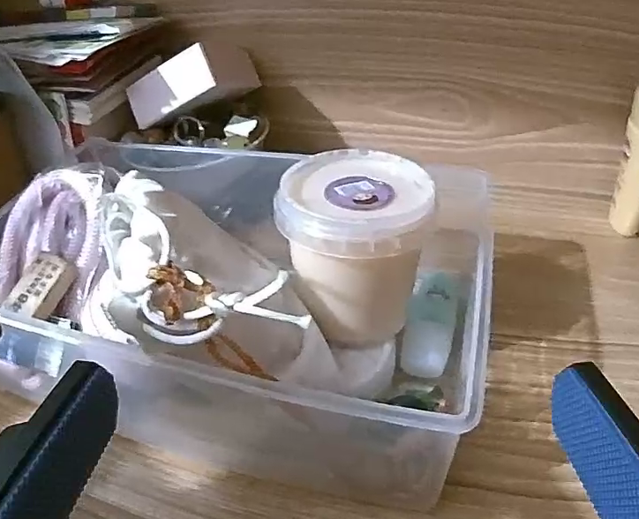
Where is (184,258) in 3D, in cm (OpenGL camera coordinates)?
(-4.6, 0.0, -18.3)

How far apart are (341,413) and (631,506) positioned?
0.342 feet

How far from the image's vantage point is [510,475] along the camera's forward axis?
0.706 feet

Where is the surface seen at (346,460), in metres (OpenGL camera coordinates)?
(0.010, -0.074, -0.192)

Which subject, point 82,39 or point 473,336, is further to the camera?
point 82,39

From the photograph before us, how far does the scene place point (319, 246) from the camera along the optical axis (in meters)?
0.206

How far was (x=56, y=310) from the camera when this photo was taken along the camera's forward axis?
0.794 ft

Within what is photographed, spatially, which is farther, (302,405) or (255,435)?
(255,435)

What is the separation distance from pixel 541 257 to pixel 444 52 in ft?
0.514

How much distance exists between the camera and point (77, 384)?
0.093 metres

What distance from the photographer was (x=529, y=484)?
0.210 m

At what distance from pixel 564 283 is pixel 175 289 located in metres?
0.247

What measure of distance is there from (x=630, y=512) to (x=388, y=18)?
351 mm

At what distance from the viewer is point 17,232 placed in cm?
26.4

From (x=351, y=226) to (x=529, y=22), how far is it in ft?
0.762

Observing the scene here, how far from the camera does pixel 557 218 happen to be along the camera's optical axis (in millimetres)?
367

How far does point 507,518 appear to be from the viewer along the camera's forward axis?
0.653ft

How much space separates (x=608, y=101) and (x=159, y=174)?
31.5cm

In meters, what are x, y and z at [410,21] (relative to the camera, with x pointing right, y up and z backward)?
(0.063, 0.164, -0.349)

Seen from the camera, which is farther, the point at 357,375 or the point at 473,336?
the point at 357,375

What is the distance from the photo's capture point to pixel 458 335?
0.921 ft

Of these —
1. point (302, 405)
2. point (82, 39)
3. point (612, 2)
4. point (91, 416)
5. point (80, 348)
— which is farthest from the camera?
point (82, 39)

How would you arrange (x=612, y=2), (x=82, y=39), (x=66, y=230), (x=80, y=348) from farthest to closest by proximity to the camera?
1. (x=82, y=39)
2. (x=612, y=2)
3. (x=66, y=230)
4. (x=80, y=348)
